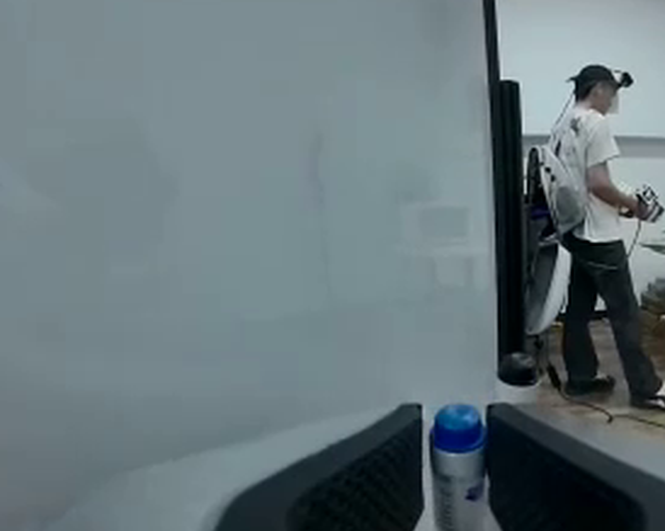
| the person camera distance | 1.3 m. |
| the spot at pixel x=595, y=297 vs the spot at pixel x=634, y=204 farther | The spot at pixel x=595, y=297. |
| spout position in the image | No spout in this image. |
